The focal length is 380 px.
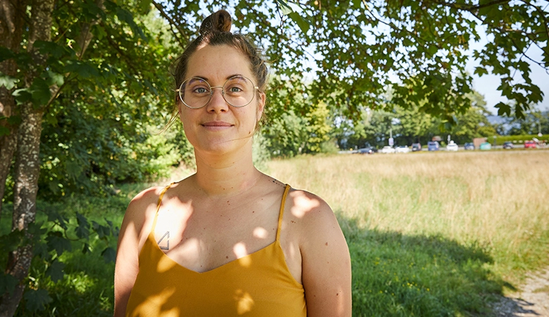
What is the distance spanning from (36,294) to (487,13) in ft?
13.4

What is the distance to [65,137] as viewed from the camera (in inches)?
325

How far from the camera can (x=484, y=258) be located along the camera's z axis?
6.61m

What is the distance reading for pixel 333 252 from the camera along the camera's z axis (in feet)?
4.87

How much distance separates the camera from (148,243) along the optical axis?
166 cm

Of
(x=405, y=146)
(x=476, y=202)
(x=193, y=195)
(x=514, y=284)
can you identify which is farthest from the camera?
(x=405, y=146)

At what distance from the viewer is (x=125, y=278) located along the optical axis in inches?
69.4

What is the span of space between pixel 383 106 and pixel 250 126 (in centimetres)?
489

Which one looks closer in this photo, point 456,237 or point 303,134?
point 456,237

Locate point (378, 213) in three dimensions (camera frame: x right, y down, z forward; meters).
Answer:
(2.45, 1.29, 9.08)

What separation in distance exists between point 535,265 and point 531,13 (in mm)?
5209

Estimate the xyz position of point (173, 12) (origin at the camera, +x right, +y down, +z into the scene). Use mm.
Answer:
(-1157, -1673, 4406)

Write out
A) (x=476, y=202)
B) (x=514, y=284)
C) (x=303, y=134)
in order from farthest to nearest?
(x=303, y=134) > (x=476, y=202) > (x=514, y=284)

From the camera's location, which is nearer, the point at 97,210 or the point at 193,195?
the point at 193,195

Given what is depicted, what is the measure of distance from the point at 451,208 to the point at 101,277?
25.0 ft

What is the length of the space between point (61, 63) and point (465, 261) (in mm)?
6477

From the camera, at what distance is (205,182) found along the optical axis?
69.4 inches

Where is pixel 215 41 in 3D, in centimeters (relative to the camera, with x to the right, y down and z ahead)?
(-26, -50, 166)

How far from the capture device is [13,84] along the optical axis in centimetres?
254

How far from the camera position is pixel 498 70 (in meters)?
2.97

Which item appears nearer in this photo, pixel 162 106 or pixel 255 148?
pixel 162 106

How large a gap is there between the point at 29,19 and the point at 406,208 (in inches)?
336

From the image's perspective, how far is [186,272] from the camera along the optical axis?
4.99 feet
